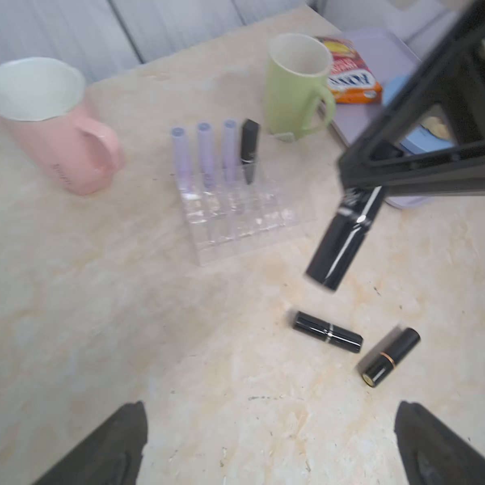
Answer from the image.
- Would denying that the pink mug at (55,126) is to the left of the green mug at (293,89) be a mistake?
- yes
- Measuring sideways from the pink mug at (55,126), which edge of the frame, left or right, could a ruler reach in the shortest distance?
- left
